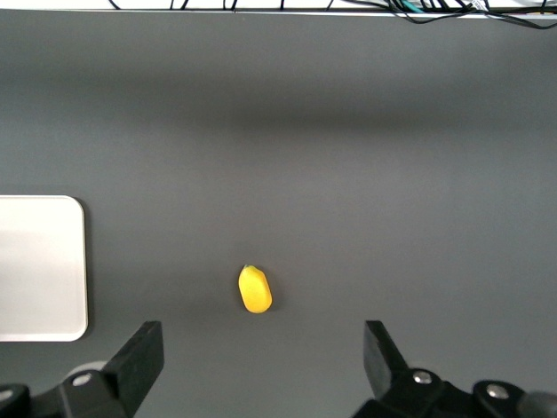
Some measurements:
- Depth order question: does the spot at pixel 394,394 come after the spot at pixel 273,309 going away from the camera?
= no
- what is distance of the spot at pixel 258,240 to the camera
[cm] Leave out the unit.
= 61.2
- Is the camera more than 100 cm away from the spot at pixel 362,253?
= no
